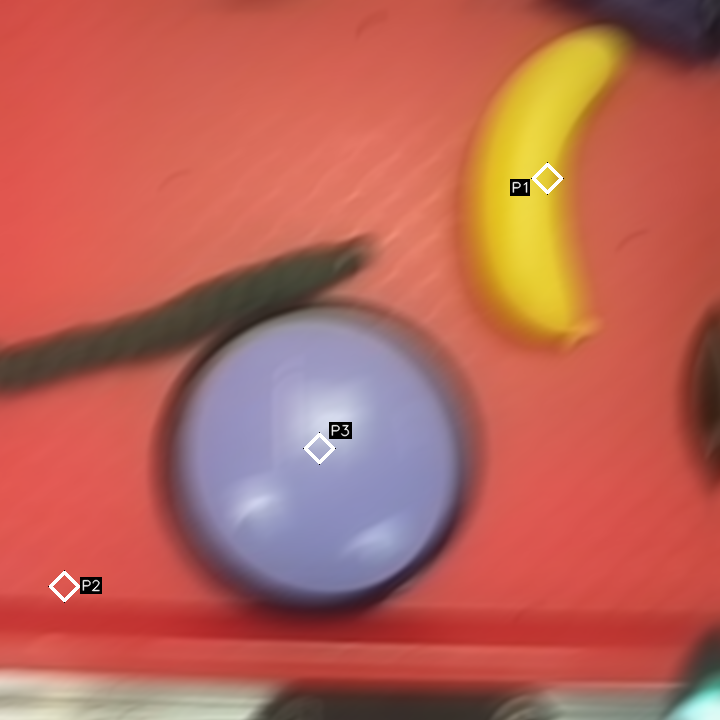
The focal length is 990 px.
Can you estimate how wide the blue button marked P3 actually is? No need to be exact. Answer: about 8 centimetres
